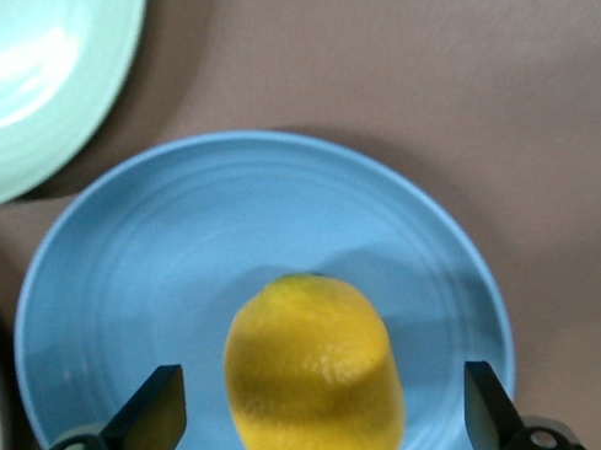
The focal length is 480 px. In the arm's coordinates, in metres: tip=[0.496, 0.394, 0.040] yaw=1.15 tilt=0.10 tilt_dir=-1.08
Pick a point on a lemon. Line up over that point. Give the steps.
Lemon: at (315, 382)
Going straight down, the gripper lands at: (325, 369)
Offset right in the picture ~ 0.000 m
Offset up in the picture ~ 0.008 m, ignoring height (the point only appears below the landing spot because of the viewpoint)
Picture right, in the arm's axes = (cos(yaw), sin(yaw)) = (cos(1.15), sin(1.15)) = (0.408, 0.913)
Picture up, in the arm's axes = (-sin(yaw), cos(yaw)) = (-0.913, 0.408)
Move = offset right * picture right + offset up * picture up = 0.000 * (0.408, 0.913) + 0.008 * (-0.913, 0.408) = (-0.007, 0.003) m
Target = tip + move = (0.496, 0.394) + (-0.007, 0.003) = (0.489, 0.397) m
Length of the move = sqrt((-0.007)**2 + 0.003**2) = 0.008 m
Lined up already (within 0.02 m)? 0.008 < 0.02, so yes
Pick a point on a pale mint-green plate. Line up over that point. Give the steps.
Pale mint-green plate: at (35, 33)
Going straight down, the gripper lands at: (325, 369)
Offset right in the picture ~ -0.110 m
Offset up in the picture ~ 0.117 m
Picture right, in the arm's axes = (cos(yaw), sin(yaw)) = (cos(1.15), sin(1.15)) = (0.408, 0.913)
Picture up, in the arm's axes = (-sin(yaw), cos(yaw)) = (-0.913, 0.408)
Move = offset right * picture right + offset up * picture up = -0.110 * (0.408, 0.913) + 0.117 * (-0.913, 0.408) = (-0.152, -0.053) m
Target = tip + move = (0.496, 0.394) + (-0.152, -0.053) = (0.344, 0.341) m
Length of the move = sqrt((-0.152)**2 + (-0.053)**2) = 0.161 m
Lined up already (within 0.02 m)? 0.161 >= 0.02, so no
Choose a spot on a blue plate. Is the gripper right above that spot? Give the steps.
Blue plate: at (146, 282)
Going straight down, the gripper lands at: (325, 369)
Offset right in the picture ~ -0.077 m
Offset up in the picture ~ 0.019 m
Picture right, in the arm's axes = (cos(yaw), sin(yaw)) = (cos(1.15), sin(1.15)) = (0.408, 0.913)
Picture up, in the arm's axes = (-sin(yaw), cos(yaw)) = (-0.913, 0.408)
Move = offset right * picture right + offset up * picture up = -0.077 * (0.408, 0.913) + 0.019 * (-0.913, 0.408) = (-0.049, -0.063) m
Target = tip + move = (0.496, 0.394) + (-0.049, -0.063) = (0.447, 0.331) m
Length of the move = sqrt((-0.049)**2 + (-0.063)**2) = 0.080 m
Lined up (within 0.02 m)? 0.080 >= 0.02, so no
